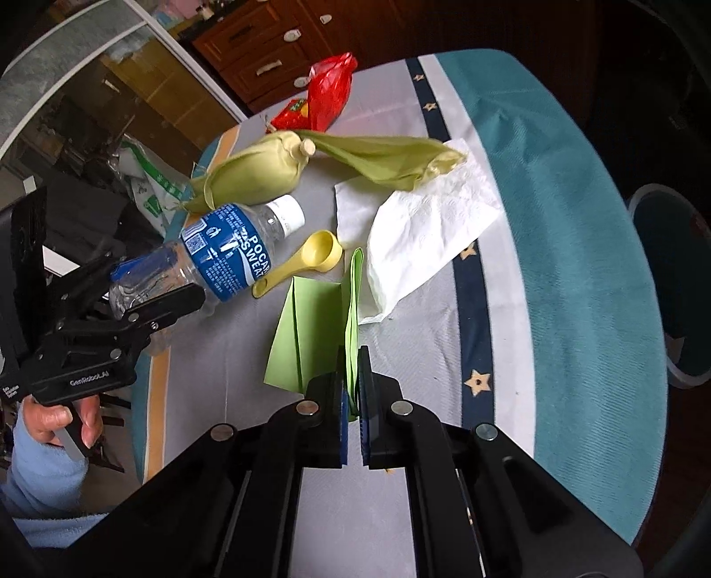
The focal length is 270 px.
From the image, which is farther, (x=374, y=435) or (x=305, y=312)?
(x=305, y=312)

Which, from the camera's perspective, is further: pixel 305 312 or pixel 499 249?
pixel 499 249

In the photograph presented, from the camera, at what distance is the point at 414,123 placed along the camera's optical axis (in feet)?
0.822

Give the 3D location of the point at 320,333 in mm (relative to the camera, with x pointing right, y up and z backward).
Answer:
(-17, -26, -148)

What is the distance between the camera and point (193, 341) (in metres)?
0.269

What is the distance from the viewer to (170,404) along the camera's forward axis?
25.6 centimetres

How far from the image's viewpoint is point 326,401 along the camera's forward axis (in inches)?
3.34

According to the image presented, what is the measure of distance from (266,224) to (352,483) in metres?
0.204

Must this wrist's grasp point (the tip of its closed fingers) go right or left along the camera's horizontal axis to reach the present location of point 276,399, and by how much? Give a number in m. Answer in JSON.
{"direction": "left", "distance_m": 0.062}

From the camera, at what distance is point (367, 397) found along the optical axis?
0.281ft

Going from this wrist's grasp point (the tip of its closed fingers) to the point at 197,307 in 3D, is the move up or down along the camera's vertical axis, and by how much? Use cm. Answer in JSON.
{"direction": "up", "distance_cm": 2.2}

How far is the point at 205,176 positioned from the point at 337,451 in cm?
33.7

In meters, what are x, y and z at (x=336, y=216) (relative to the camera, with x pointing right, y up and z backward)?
(-0.014, 0.062, -0.241)

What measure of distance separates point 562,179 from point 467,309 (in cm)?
14.5

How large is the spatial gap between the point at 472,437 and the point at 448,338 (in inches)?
4.28

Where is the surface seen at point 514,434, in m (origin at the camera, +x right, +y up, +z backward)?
(0.100, -0.092, -0.128)

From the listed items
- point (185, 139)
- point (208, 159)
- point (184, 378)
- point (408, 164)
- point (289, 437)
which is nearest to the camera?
point (289, 437)

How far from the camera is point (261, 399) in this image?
208mm

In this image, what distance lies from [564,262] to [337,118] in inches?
12.06

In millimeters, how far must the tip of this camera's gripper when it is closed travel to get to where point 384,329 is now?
63

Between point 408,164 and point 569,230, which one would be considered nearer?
point 569,230

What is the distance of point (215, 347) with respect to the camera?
0.823ft

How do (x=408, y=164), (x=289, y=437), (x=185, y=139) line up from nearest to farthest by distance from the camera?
1. (x=289, y=437)
2. (x=408, y=164)
3. (x=185, y=139)

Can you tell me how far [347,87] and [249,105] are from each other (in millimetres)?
1059

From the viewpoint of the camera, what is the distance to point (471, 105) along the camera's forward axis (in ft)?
0.754

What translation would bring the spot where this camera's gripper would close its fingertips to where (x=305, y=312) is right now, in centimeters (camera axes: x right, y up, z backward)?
(-2.7, 2.1, -2.3)

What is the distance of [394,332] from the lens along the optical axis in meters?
0.185
